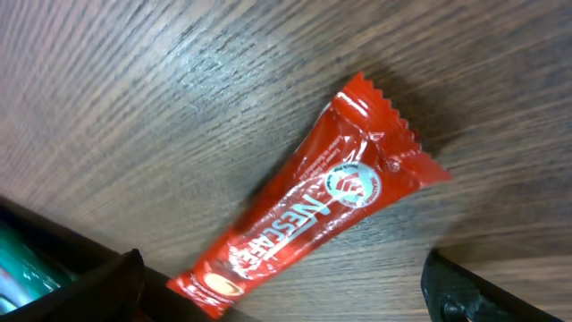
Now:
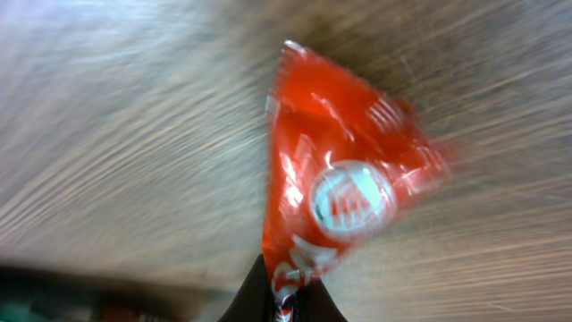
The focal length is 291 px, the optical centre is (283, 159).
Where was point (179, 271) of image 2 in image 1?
hidden
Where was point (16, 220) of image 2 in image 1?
[121, 195]
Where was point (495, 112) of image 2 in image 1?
[462, 155]
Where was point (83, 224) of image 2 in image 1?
[162, 208]
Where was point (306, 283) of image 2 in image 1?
on the gripper
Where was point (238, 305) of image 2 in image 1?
on the gripper
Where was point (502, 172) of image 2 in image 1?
[481, 212]
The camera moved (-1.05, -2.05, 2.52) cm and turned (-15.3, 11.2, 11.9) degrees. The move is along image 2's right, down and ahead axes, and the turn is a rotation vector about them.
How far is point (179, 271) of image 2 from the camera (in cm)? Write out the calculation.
In image 1: hidden, so can't triangulate
Depth ≈ 12.9 cm
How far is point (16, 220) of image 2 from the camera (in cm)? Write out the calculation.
In image 1: (121, 195)
Lens distortion: small
Without the rotation = (121, 195) rotated by (15.3, -11.2, -11.9) degrees = (44, 160)
Shift in y = 160 − 220 = -60 px
Pixels from centre = 160 − 159 = 1 px
Depth = (focal length × move down − pixels from centre × move ahead) ÷ shift = (291 × (-2.05) − 1 × 2.52) ÷ (-60) = (-596.55 − 2.52) ÷ (-60) = -599.07 ÷ (-60) = 10.0 cm
